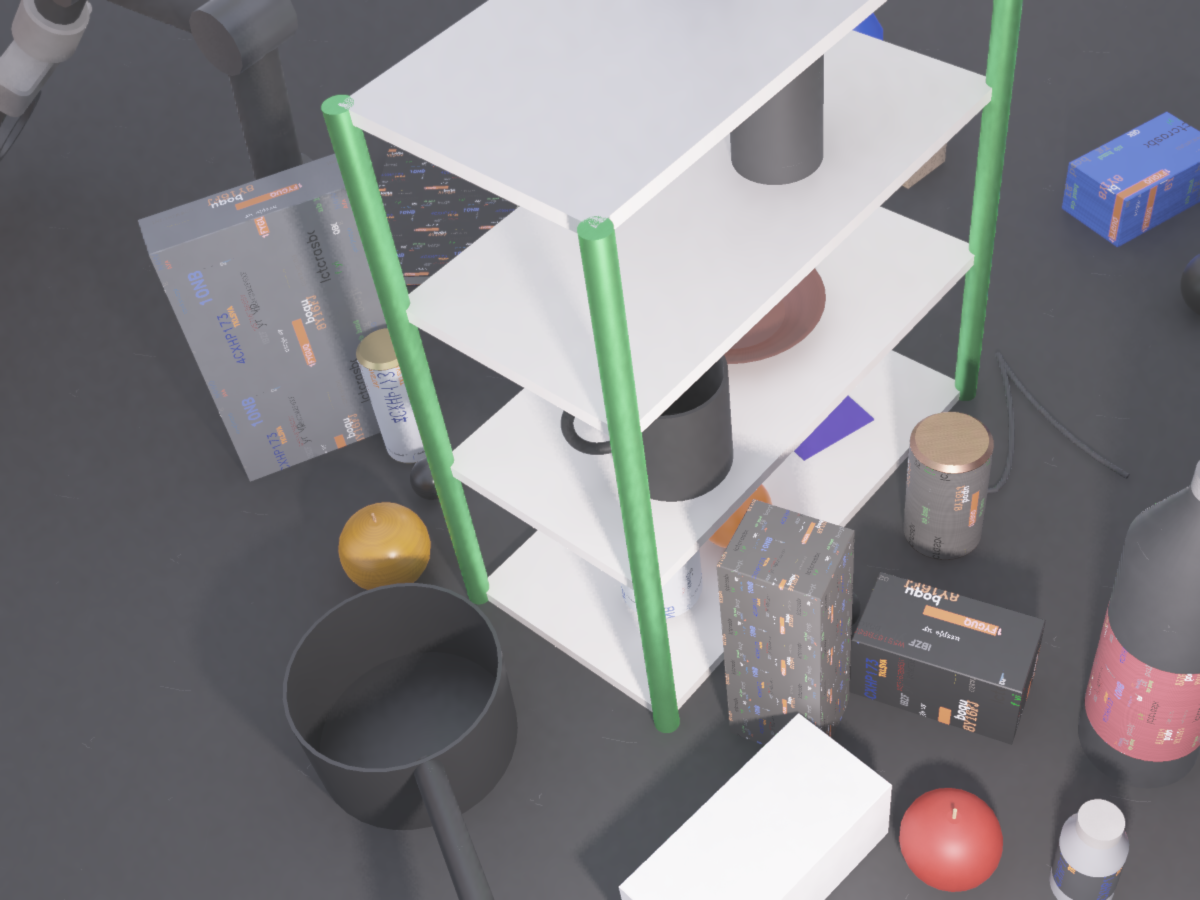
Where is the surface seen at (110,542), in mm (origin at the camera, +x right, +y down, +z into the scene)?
(-457, 86, 1360)

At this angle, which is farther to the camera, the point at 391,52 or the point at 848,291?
the point at 391,52

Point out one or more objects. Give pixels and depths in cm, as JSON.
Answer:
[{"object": "bottle", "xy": [1090, 853], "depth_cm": 97.6}]

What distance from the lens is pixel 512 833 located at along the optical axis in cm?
111.7

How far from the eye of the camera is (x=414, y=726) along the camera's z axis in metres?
1.19

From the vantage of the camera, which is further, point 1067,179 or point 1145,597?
point 1067,179

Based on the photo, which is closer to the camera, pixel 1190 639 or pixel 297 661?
pixel 1190 639

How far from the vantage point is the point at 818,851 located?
39.44 inches

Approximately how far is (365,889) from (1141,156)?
1.03m

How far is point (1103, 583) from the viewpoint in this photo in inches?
47.60

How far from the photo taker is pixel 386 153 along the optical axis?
171.8 cm

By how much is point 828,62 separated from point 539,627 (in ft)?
1.70

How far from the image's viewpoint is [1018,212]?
5.008ft

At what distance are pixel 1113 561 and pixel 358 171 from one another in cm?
71.1

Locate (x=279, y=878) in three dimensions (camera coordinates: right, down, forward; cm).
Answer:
(-24.5, 32.8, 111.4)

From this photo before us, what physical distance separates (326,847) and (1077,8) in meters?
1.31

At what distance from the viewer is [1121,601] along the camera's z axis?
970mm

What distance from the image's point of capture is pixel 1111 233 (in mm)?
1472
